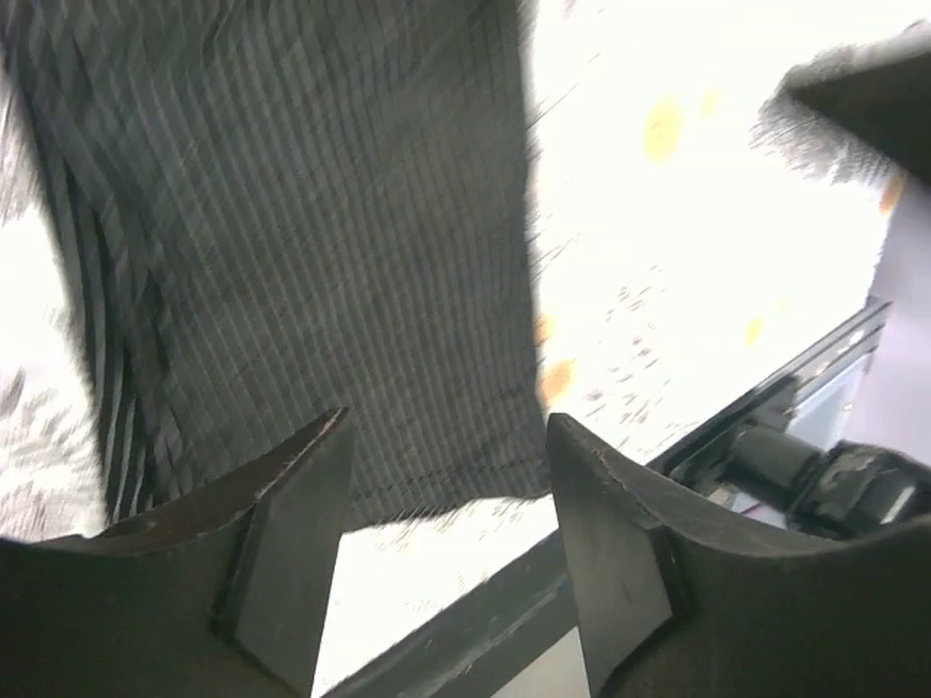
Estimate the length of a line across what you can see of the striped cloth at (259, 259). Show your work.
Real size ≈ 17.3 cm
Edge pixels: (67, 272), (523, 243)
Apparent size = sqrt((523 - 67)^2 + (272 - 243)^2) = 457 px
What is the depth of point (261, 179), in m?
0.18
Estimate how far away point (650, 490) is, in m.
0.09
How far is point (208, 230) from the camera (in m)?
0.17
